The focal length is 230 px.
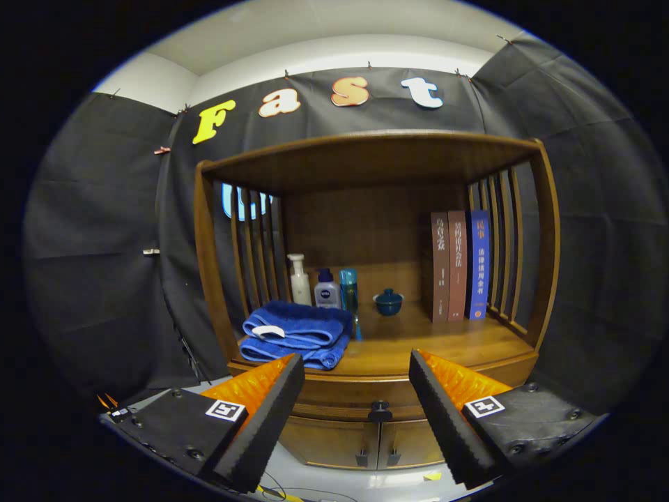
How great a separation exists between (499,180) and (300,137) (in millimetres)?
926

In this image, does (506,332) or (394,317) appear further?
(394,317)

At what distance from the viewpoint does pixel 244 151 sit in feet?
3.310

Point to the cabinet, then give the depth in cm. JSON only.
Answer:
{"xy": [378, 279], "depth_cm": 62.3}

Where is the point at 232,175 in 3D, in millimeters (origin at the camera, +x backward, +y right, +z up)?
(-361, -185, 156)

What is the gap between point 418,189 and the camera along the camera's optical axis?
1.912 feet

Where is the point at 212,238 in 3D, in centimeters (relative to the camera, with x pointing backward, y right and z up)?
(-33.4, -20.0, 2.6)

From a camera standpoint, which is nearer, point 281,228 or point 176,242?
point 281,228

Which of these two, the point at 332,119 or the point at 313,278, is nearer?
the point at 313,278

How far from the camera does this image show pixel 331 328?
354 mm

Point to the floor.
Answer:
(336, 477)

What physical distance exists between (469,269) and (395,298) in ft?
0.614

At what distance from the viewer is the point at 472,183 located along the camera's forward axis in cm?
50.2

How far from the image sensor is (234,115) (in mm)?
1003

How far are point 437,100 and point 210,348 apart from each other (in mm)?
2063

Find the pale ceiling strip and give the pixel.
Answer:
(350, 52)

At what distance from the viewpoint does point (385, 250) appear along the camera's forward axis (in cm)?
61.4

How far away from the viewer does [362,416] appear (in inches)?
10.71

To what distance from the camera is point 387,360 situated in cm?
32.0

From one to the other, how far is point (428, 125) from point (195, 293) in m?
1.574

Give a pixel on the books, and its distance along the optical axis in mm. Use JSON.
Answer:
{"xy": [460, 265], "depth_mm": 419}
